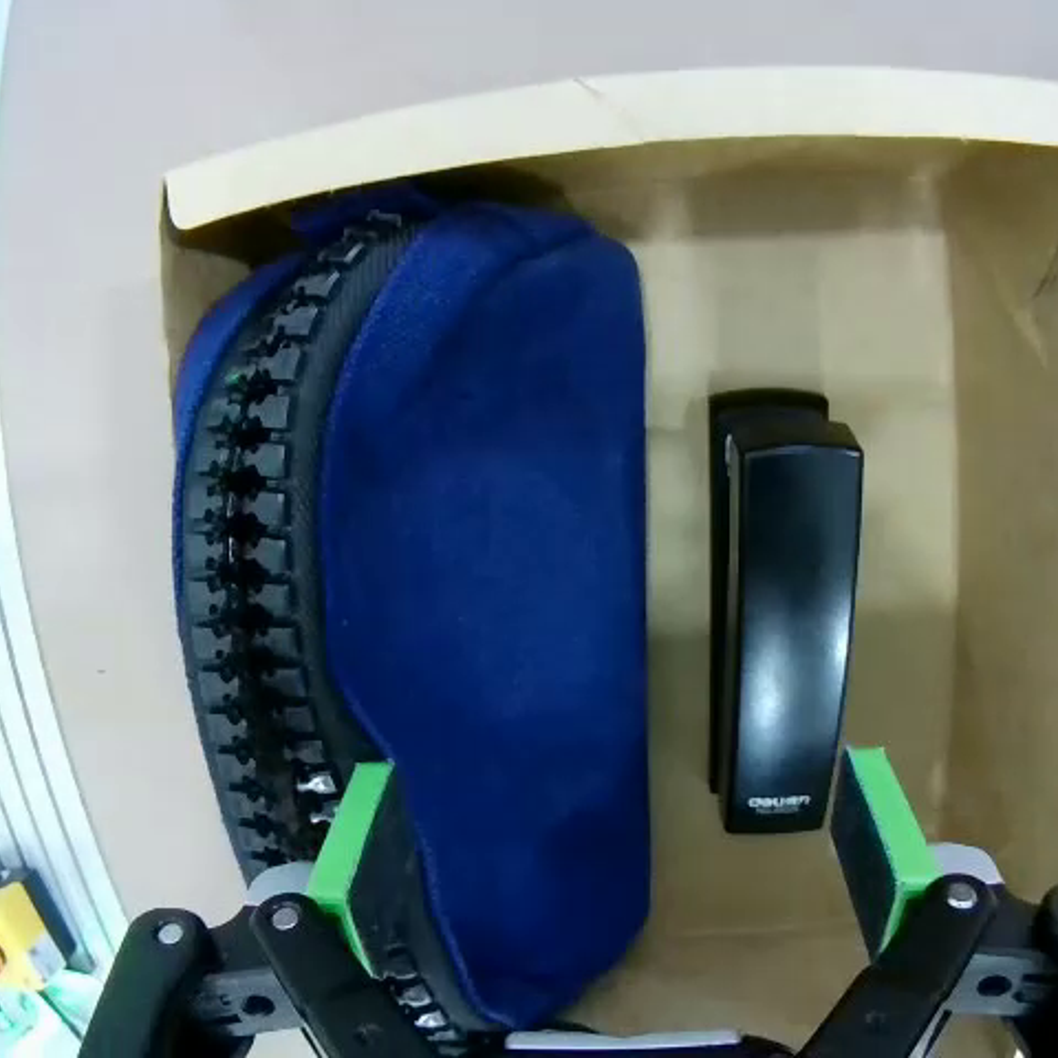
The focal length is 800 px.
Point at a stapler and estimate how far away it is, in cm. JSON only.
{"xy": [790, 629], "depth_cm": 18.4}
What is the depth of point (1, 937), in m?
0.387
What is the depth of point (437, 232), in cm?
13.9
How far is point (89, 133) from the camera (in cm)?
20.5
